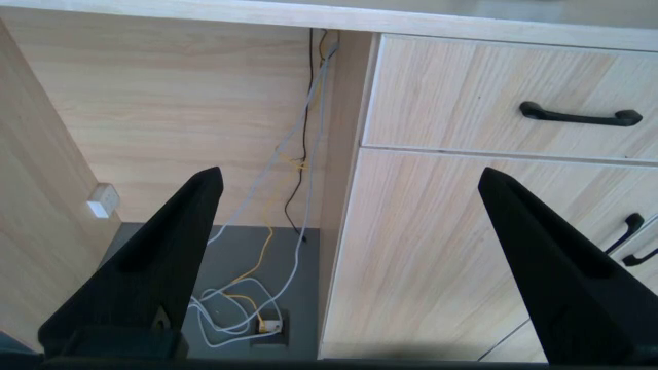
[request] I need to know which of the pale wooden drawers near (494, 93) and the spot at (435, 283) is farther from the camera.
[reply] the spot at (435, 283)
[request] Tell me the distance from the camera to the spot at (58, 259). Give it in centimetres.
[reply] 92.1 cm
[request] how far away is the spot at (349, 157) from the camera in this shot
Give it in centimetres.
[reply] 44.4 cm
[request] Is the spot at (617, 218) or the spot at (505, 119) the nearer one?
[reply] the spot at (505, 119)
[request] From where this photo was taken, how far away is the spot at (582, 47)? Give it in centimetres.
[reply] 29.7 cm
[request] Estimate how far the spot at (435, 283) lies from the pale wooden drawers near (494, 93) in the physical scene. Give it in centimetres.
[reply] 40.2 cm
